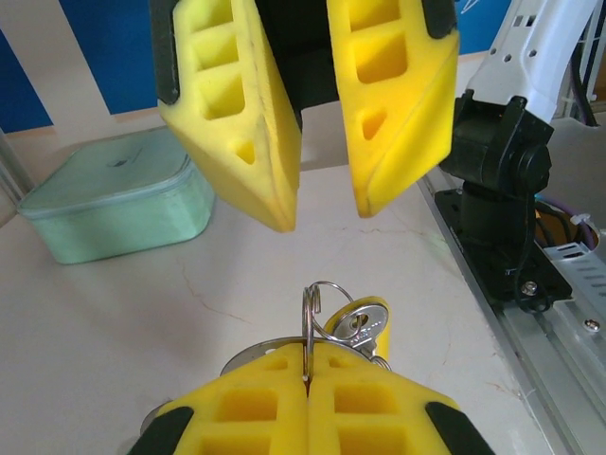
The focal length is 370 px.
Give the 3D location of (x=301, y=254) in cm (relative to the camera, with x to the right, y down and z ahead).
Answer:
(-0.2, 3.2, 43.9)

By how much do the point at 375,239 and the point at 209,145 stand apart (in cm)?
37.4

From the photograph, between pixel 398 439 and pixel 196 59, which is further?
pixel 196 59

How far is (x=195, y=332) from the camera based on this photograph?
0.367 meters

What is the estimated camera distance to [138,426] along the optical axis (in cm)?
29.5

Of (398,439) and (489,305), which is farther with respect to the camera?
(489,305)

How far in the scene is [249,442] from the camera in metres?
0.060

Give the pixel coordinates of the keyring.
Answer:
(309, 317)

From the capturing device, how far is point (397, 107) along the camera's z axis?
0.243 ft

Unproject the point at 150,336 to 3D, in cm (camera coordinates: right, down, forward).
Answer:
(-15.4, 11.0, 37.3)

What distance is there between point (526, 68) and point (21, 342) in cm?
55.0

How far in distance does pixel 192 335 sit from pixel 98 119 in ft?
1.623

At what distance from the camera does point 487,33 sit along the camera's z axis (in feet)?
1.878

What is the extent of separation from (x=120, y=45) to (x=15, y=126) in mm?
262

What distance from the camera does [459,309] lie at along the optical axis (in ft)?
1.098

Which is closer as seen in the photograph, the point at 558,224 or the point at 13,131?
the point at 558,224

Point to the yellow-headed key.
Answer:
[360, 321]

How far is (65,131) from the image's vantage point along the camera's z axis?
67.3 centimetres

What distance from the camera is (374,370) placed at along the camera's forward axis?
0.252ft
